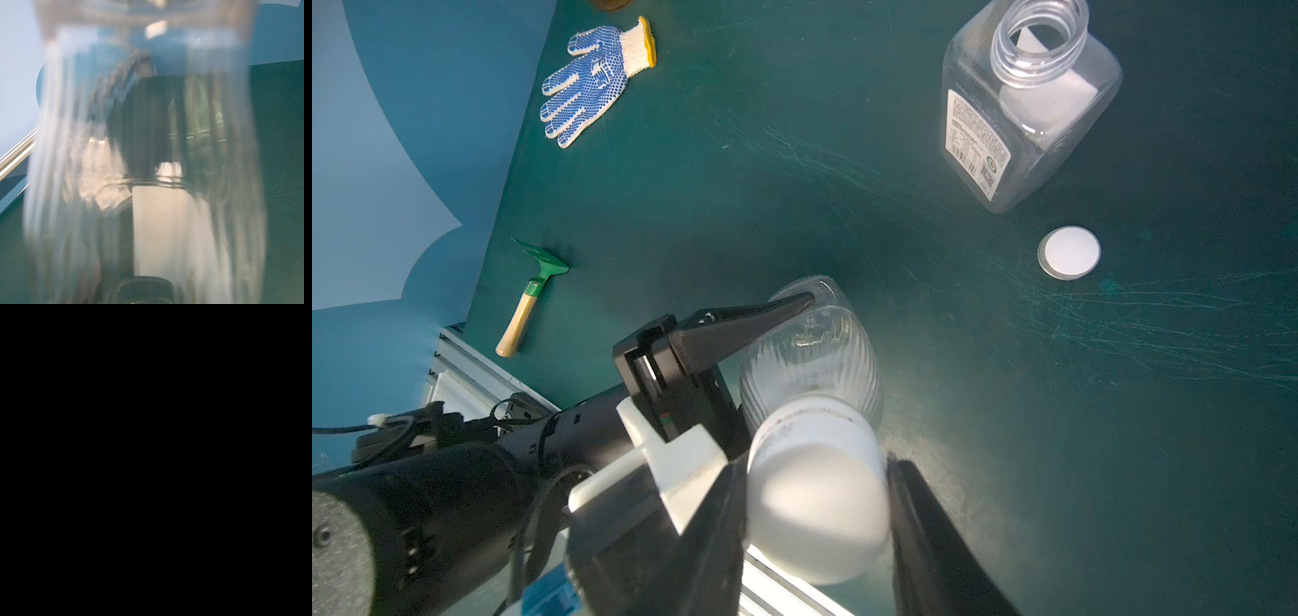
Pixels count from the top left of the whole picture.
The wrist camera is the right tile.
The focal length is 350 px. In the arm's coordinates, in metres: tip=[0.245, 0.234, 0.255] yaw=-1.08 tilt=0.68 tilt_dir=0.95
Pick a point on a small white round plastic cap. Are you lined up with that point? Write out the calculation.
Small white round plastic cap: at (814, 517)
Where the gripper would land if it went straight down: (824, 488)
Offset right in the picture ≈ 0.000 m
Offset up in the picture ≈ -0.004 m
Picture right, in the arm's axes = (cos(yaw), sin(yaw)) = (cos(-1.08), sin(-1.08)) = (0.471, -0.882)
Picture up, in the arm's axes = (-sin(yaw), cos(yaw)) = (0.882, 0.471)
Move = offset right · picture right + offset up · picture up = 0.000 · (0.471, -0.882) + (-0.004) · (0.882, 0.471) = (-0.004, -0.002) m
New position = tip + move = (0.245, 0.234) + (-0.004, -0.002) = (0.241, 0.232) m
Length of the move = √((-0.004)² + (-0.002)²) = 0.004 m
Lined up (within 0.02 m)? 0.004 < 0.02, so yes
